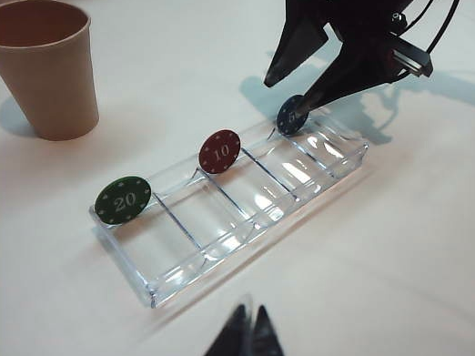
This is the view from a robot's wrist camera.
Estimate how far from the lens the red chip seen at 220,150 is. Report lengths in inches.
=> 12.4 inches
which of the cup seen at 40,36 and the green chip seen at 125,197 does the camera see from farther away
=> the cup
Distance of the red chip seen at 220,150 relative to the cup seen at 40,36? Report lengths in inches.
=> 6.7 inches
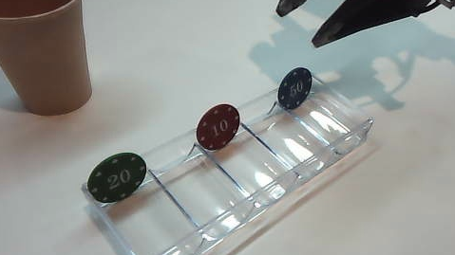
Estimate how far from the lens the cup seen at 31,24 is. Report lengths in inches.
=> 10.9 inches
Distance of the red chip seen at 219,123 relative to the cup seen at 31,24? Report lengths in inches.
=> 5.3 inches
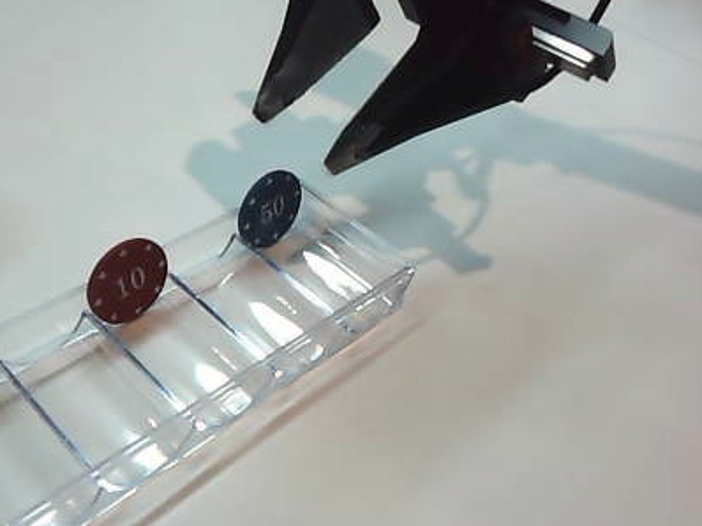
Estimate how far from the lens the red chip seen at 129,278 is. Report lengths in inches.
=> 12.4 inches
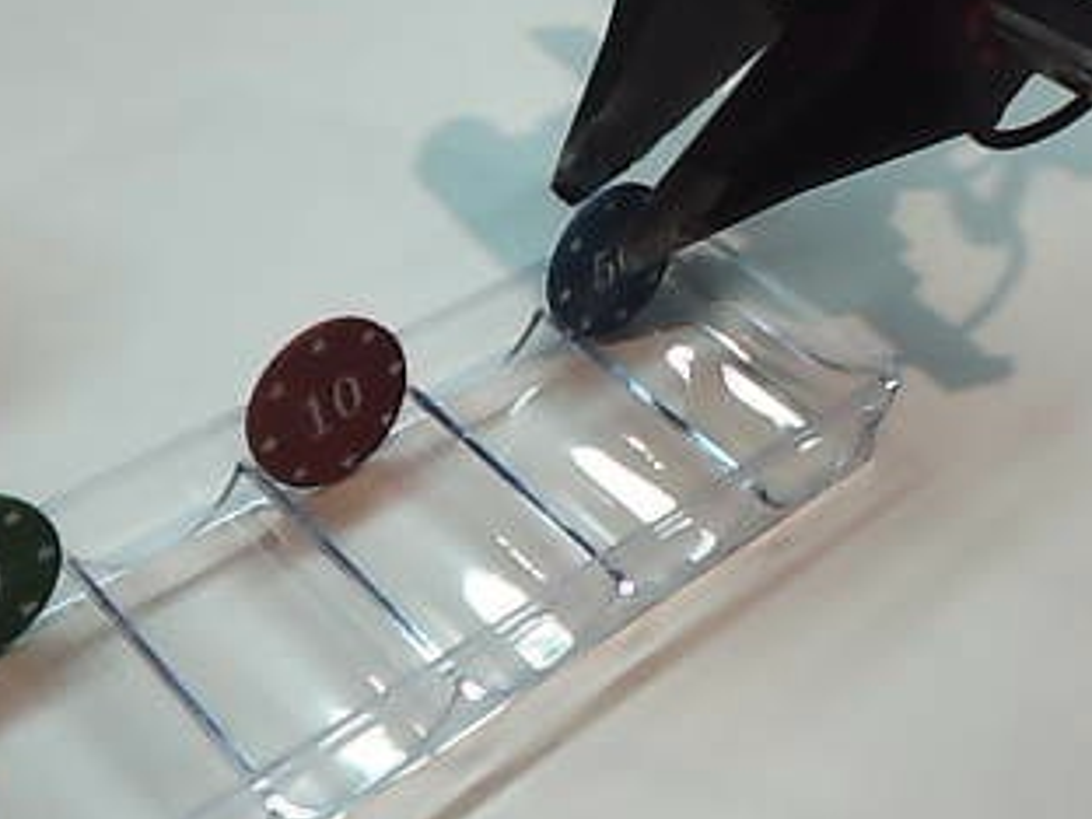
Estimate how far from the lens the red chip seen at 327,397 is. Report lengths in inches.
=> 12.4 inches
